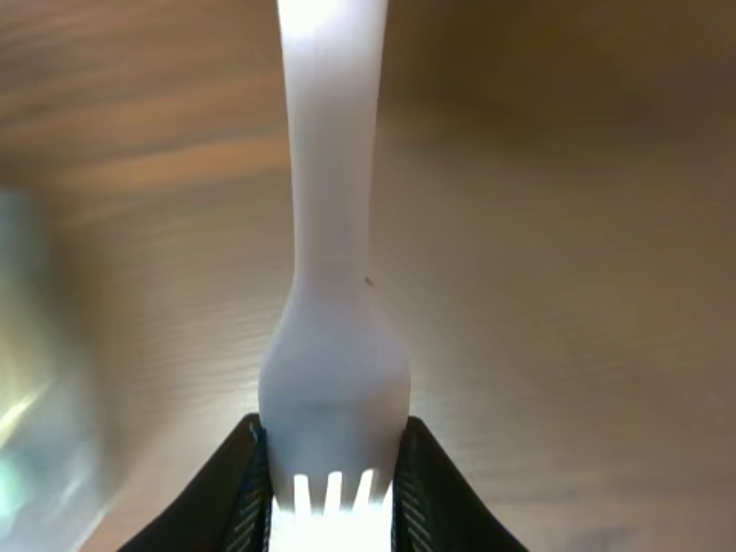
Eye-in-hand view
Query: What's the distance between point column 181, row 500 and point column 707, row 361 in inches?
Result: approx 8.7 inches
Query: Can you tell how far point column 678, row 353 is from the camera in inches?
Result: Estimated at 8.4 inches.
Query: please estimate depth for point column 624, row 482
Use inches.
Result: That's 8.8 inches.
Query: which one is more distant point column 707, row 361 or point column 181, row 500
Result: It would be point column 707, row 361.
